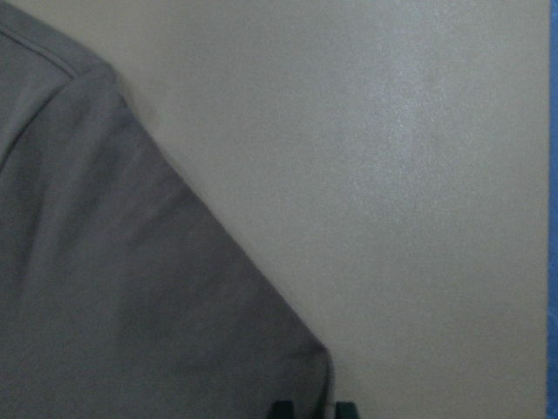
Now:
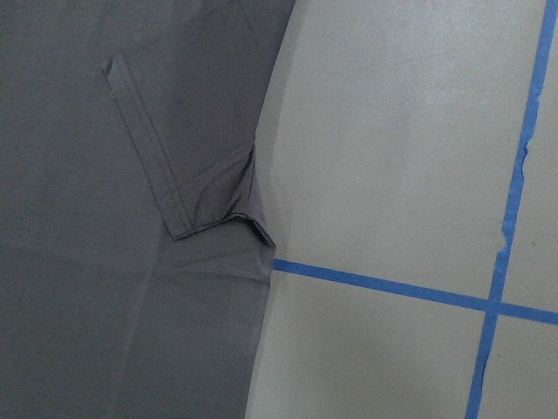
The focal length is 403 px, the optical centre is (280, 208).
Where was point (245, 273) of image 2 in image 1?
out of view
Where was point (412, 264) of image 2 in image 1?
out of view
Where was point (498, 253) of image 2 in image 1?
out of view
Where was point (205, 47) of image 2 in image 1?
out of view
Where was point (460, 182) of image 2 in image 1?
out of view
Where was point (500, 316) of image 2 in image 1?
out of view
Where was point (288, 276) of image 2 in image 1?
out of view
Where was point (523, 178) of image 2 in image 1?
out of view
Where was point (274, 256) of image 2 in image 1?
out of view
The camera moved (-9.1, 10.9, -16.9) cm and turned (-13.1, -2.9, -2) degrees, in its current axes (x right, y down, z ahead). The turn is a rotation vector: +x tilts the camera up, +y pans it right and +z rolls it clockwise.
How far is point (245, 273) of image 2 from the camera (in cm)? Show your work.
Same point in image 1: out of view, so can't triangulate
Depth ≈ 35.3 cm
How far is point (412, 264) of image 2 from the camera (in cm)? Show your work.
Same point in image 1: out of view, so can't triangulate
Depth ≈ 33.8 cm
